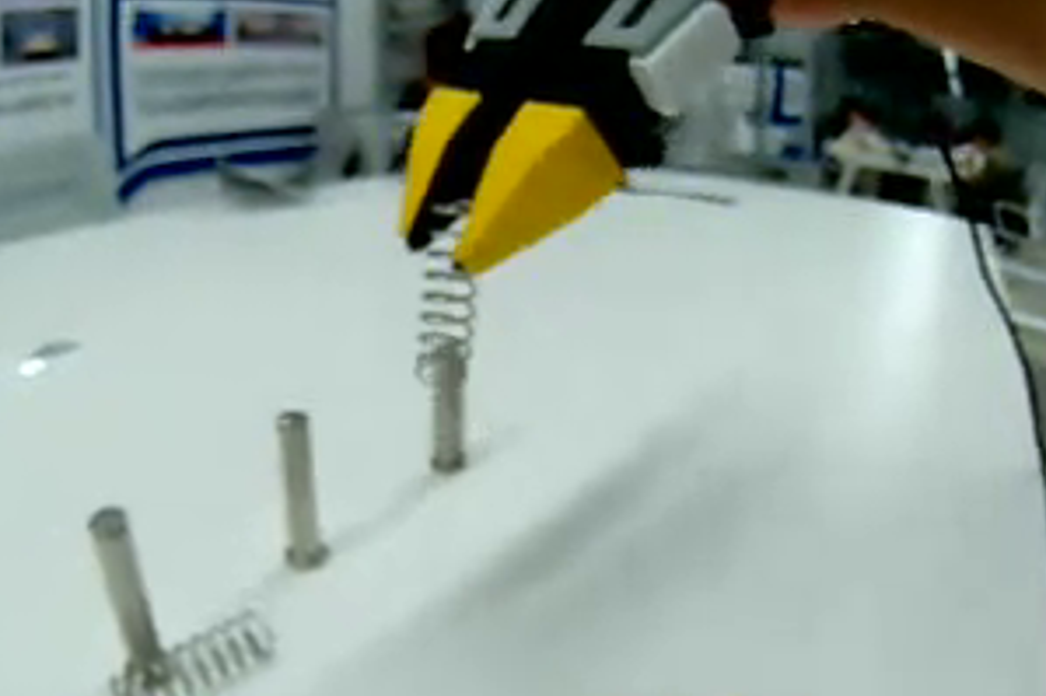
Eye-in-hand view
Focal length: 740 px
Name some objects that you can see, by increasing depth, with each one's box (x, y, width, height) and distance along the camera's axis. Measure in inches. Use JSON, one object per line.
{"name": "metal rod", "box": [87, 507, 81, 168], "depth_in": 7.2}
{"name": "metal rod", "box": [276, 409, 53, 161], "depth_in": 10.3}
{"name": "metal rod", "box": [427, 346, 38, 126], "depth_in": 12.3}

